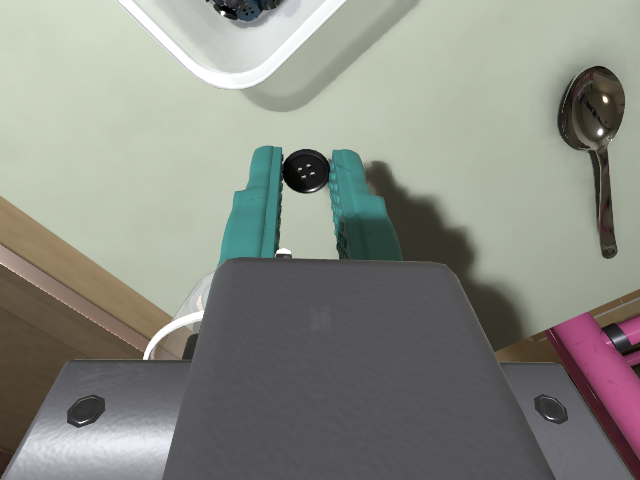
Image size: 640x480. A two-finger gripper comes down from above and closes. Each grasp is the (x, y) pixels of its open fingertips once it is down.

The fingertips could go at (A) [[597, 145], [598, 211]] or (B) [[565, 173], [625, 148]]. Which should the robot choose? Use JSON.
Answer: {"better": "B", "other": "too_narrow"}

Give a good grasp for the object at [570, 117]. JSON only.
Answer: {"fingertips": [[573, 171], [615, 155]]}

